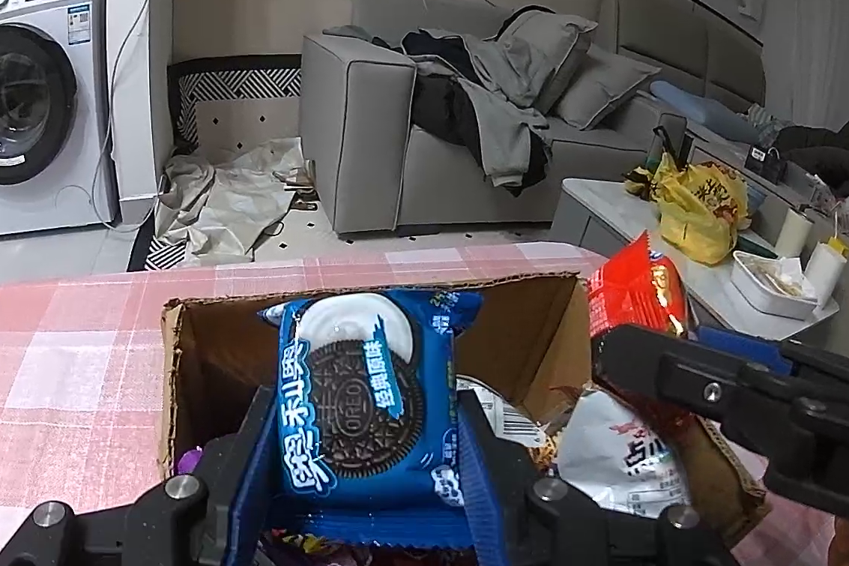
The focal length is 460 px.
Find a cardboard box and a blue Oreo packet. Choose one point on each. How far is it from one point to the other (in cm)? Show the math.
Cardboard box: pixel (527, 342), depth ≈ 28.5 cm
Blue Oreo packet: pixel (365, 384), depth ≈ 10.2 cm
Gap in the image plane ≈ 10.6 cm
Depth gap = 28.5 - 10.2 = 18.3 cm
Total distance = sqrt(gap in the image plane^2 + depth gap^2) = sqrt(10.6^2 + 18.3^2) = 21.1 cm
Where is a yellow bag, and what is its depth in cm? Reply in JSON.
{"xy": [702, 201], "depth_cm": 99.5}
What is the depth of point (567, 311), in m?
0.276
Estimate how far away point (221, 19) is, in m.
2.065
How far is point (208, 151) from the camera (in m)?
2.349
